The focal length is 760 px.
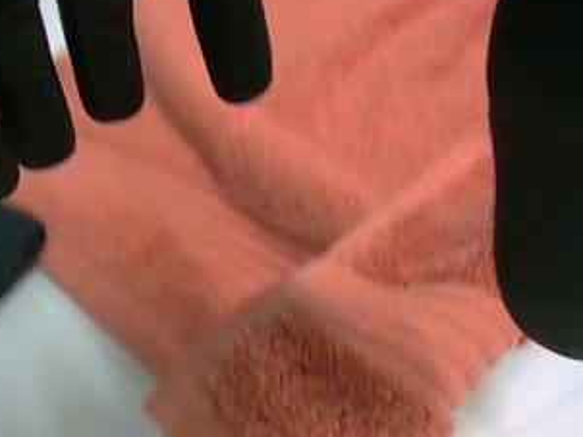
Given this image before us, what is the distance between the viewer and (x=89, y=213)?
0.291 meters

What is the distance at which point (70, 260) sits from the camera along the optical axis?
0.276 metres

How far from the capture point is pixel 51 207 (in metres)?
0.297

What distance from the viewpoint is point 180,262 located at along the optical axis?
26.7 centimetres

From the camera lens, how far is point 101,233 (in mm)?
283

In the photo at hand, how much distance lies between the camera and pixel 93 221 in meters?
0.288
